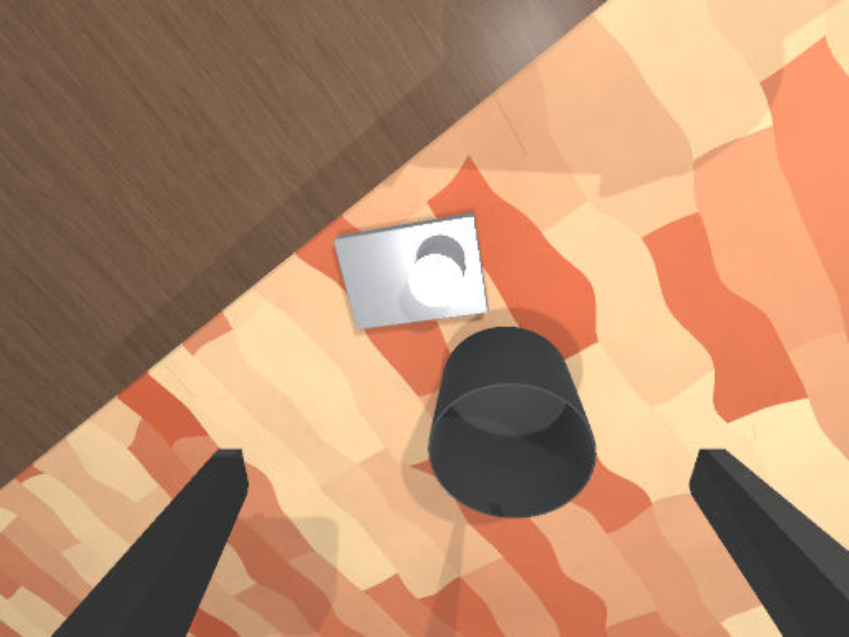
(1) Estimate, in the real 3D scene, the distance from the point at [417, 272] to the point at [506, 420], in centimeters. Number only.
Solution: 13
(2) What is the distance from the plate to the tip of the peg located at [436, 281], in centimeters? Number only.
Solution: 3
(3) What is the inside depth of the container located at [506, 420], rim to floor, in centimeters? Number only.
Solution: 7
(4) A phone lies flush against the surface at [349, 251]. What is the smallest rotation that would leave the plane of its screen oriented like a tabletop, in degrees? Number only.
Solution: 0
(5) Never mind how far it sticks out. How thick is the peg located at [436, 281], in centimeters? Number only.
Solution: 3
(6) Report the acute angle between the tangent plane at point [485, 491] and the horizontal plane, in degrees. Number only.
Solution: 89
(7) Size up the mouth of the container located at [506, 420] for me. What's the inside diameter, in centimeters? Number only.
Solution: 8
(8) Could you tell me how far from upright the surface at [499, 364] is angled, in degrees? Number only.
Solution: 1
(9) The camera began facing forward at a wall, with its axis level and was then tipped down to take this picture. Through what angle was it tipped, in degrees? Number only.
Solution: 66
